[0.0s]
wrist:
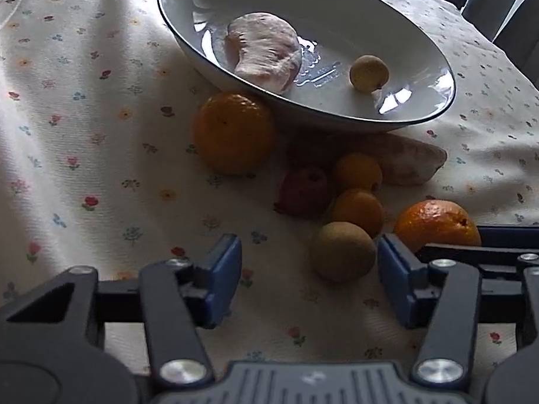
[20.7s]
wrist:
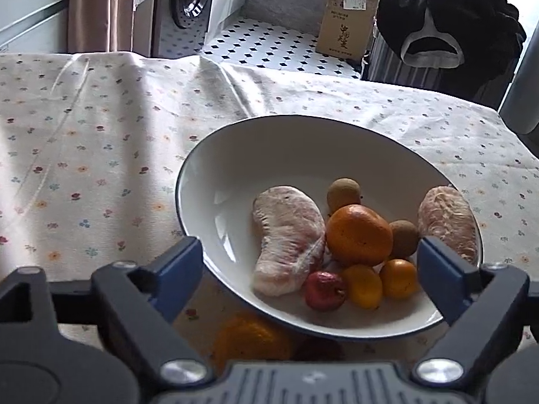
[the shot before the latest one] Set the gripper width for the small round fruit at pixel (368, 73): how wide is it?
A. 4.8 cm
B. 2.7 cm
B. 2.7 cm
